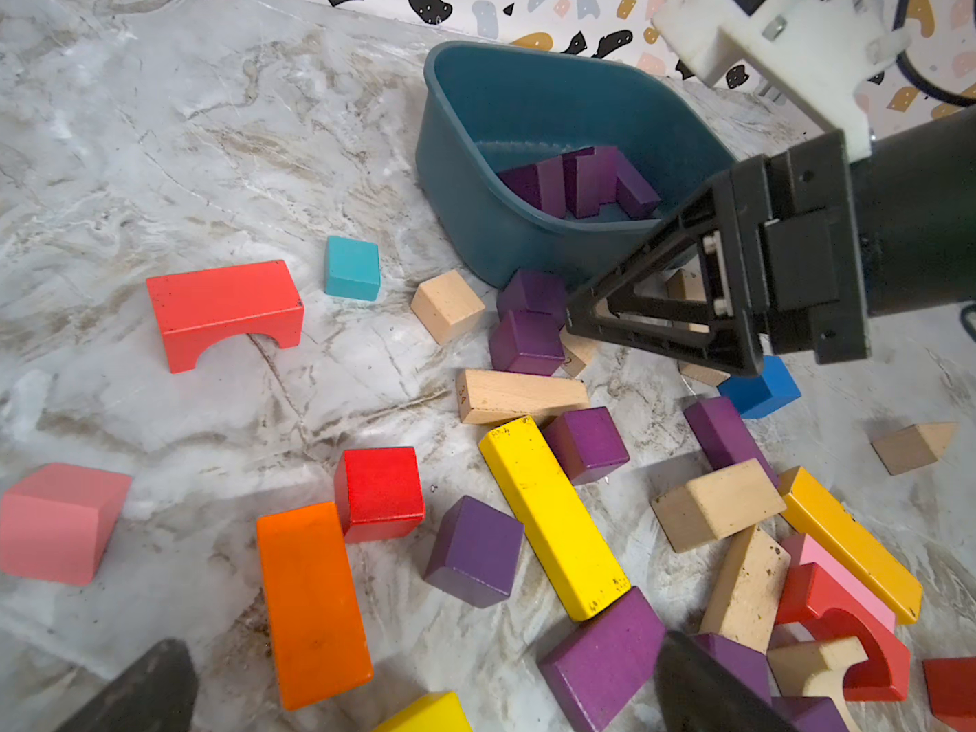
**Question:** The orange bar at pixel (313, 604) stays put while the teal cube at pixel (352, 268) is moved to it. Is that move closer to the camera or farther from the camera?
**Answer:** Closer

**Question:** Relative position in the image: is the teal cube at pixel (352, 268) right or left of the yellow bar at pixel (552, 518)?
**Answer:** Left

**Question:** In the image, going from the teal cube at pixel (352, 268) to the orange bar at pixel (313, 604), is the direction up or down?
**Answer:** Down

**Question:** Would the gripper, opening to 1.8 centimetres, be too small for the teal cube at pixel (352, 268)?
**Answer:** Yep

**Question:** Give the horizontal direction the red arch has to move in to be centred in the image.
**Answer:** Right

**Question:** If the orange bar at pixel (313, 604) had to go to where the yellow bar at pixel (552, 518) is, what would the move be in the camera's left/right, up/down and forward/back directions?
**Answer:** Right 9.6 centimetres; up 1.2 centimetres; forward 5.8 centimetres

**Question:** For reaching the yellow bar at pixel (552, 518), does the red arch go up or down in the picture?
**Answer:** Down

